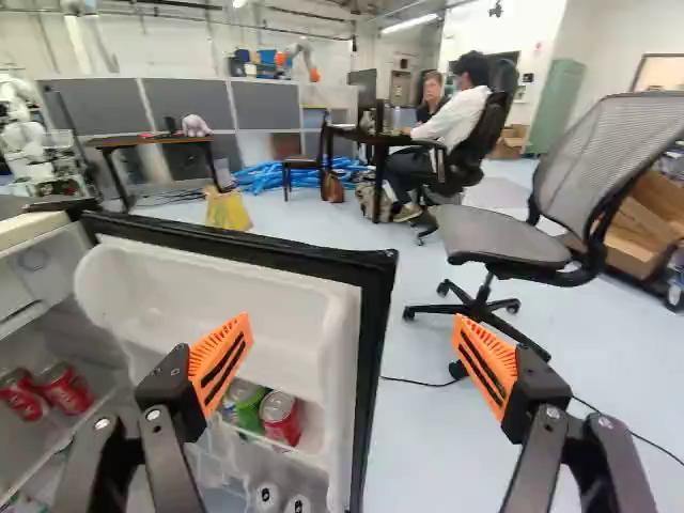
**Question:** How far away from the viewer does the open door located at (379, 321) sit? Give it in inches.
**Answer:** 10.8 in.

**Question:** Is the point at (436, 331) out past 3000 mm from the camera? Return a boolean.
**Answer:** False

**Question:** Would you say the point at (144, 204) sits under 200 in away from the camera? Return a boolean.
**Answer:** True

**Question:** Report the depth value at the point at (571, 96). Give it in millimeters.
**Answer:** 4929 mm or so.

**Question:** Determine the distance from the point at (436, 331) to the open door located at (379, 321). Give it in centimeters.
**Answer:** About 112.4 cm, straight-line.

